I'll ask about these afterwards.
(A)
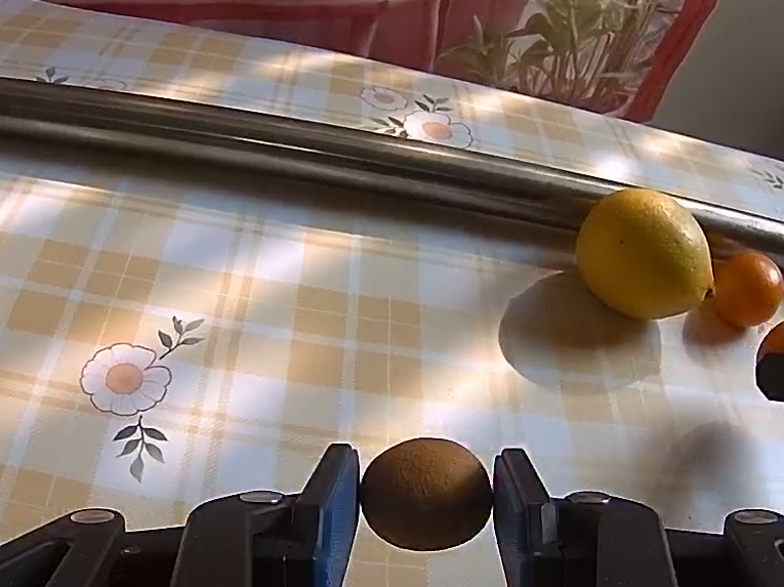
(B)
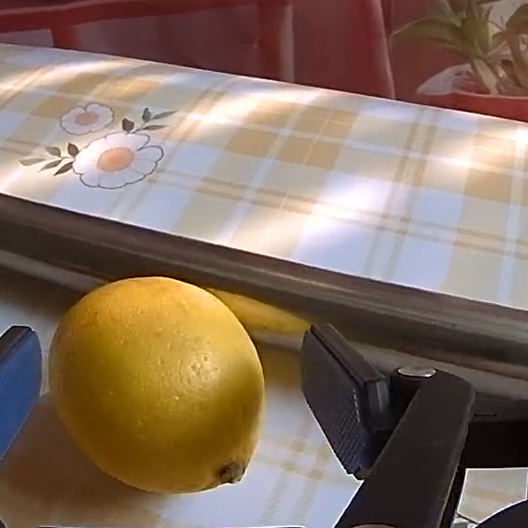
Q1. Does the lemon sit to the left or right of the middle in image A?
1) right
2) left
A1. 1

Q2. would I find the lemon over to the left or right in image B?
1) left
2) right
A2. 1

